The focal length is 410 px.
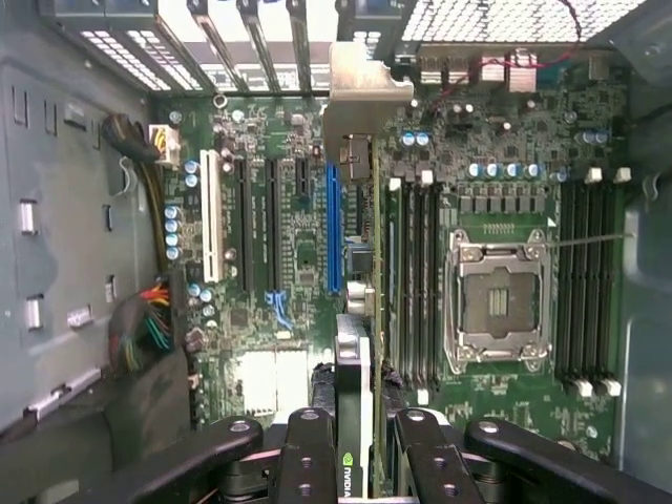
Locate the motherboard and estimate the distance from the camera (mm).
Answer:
[503,189], 286 mm

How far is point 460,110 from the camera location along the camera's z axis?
27.0 cm

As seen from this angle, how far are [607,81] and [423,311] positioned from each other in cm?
20.4

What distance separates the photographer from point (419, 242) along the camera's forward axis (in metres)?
0.285

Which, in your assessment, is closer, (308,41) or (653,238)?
(308,41)

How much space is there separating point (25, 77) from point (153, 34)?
0.055 meters

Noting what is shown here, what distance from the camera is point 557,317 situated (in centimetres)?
29.6

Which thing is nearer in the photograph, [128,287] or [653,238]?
[128,287]

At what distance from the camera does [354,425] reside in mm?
133

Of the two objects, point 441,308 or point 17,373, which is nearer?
point 17,373

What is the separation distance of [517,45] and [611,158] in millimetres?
111

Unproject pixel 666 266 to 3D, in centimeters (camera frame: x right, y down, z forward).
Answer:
(21.2, 0.6, 26.1)

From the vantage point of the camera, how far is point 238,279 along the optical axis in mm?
283

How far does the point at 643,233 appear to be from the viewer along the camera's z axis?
0.279 meters

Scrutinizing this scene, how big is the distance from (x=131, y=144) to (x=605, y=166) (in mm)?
302

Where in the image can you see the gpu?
[363,274]

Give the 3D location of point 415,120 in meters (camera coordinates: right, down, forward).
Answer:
(0.055, -0.093, 0.282)

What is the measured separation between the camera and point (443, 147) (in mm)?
284

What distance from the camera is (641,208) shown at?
0.281 metres
